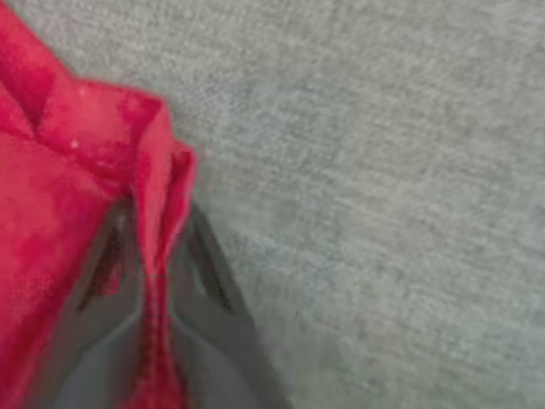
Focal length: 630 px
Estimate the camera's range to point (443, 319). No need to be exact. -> 10 cm.
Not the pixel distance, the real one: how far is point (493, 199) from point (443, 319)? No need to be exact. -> 2 cm.
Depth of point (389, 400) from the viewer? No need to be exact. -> 10 cm.
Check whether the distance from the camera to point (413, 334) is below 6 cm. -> No.
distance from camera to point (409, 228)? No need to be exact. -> 10 cm.
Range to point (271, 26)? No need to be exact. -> 9 cm.
